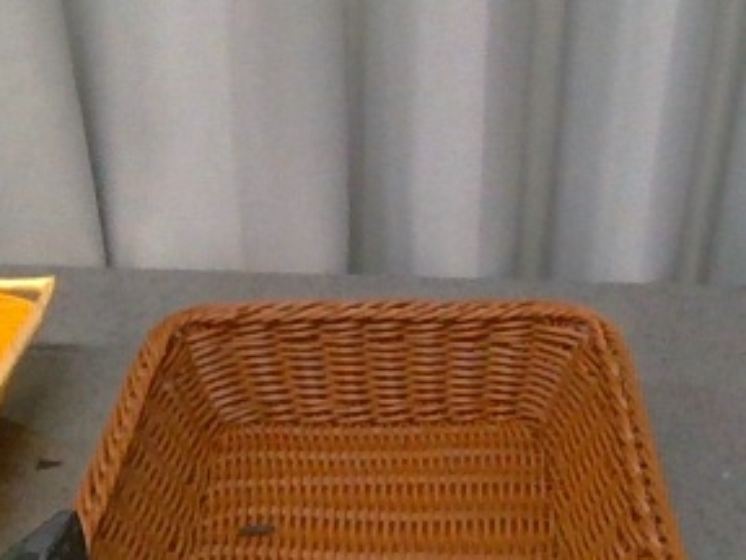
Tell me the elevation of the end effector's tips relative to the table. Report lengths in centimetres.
~26.7 cm
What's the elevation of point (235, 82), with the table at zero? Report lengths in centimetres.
~13.9 cm
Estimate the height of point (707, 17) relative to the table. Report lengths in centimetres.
~18.2 cm
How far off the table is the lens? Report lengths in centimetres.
~33.5 cm
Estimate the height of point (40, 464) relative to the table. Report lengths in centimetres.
~0.0 cm
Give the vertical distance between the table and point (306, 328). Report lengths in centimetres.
~5.8 cm
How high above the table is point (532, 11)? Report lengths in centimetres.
~17.9 cm
